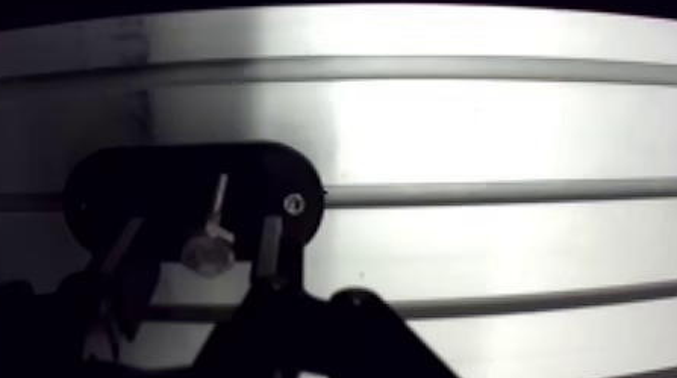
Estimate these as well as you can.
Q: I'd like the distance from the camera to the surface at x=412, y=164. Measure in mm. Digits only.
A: 223
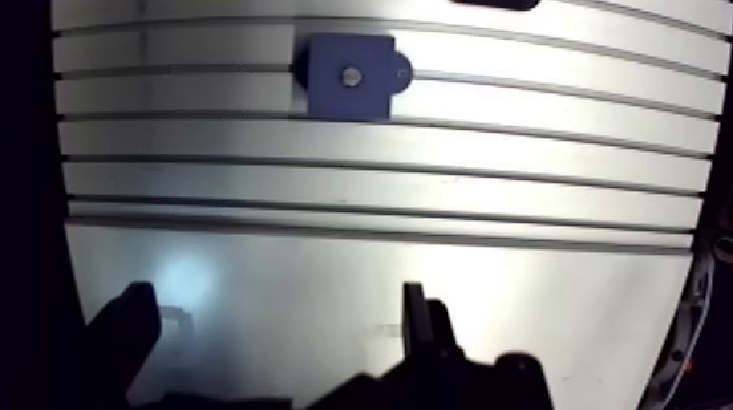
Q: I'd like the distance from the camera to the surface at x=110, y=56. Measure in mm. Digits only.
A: 495
